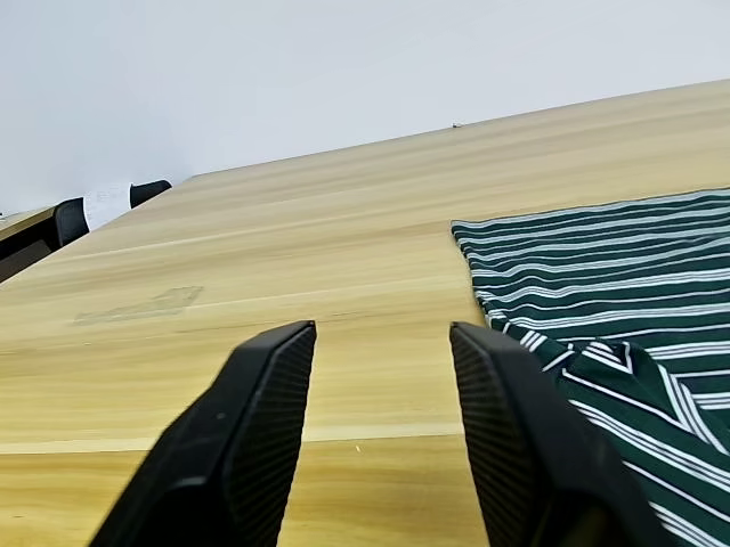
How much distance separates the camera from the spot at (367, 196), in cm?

It's roughly 52.6cm from the lens.

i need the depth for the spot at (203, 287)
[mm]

That's 375mm.

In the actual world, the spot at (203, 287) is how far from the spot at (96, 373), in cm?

~12.5cm

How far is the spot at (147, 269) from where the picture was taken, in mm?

It's roughly 440mm from the lens.

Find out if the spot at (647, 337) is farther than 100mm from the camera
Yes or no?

Yes

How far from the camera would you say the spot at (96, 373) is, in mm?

The camera is 283mm from the spot at (96, 373).

